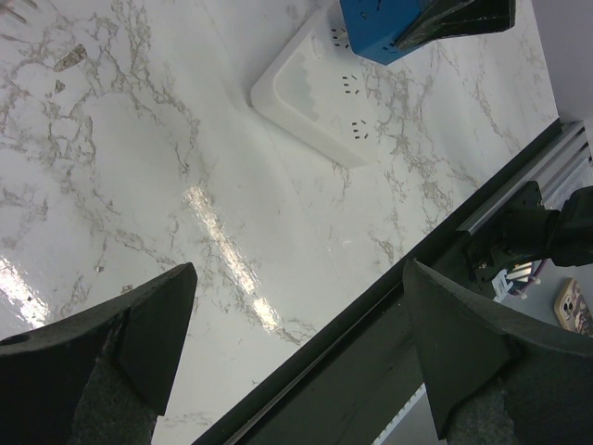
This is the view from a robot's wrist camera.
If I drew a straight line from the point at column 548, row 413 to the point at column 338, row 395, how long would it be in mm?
roughly 340 millimetres

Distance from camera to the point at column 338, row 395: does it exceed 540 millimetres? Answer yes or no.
no

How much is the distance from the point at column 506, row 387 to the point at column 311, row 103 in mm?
roughly 262 millimetres

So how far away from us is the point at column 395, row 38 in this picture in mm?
roughly 277 millimetres

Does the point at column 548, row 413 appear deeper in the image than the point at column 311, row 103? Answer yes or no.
no

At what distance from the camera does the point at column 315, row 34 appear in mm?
roughly 303 millimetres

